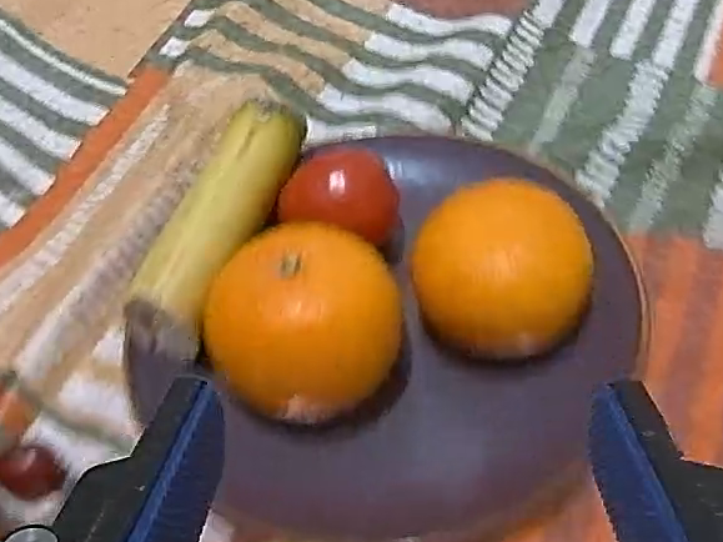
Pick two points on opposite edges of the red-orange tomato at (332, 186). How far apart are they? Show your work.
True span ≈ 4.2 cm
Opposite edges: (291, 176), (397, 204)
Span in the image = √((397 − 291)² + (204 − 176)²) = 110 px
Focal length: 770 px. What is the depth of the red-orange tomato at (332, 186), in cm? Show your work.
Depth = focal length × true span ÷ span in the image = 770 × 4.2 ÷ 110 = 29.4 cm
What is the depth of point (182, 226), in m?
0.278
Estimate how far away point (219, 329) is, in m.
0.246
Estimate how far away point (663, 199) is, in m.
0.346
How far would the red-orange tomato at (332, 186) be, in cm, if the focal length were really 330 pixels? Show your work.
Depth = focal length × true span ÷ span in the image = 330 × 4.2 ÷ 110 = 12.6 cm
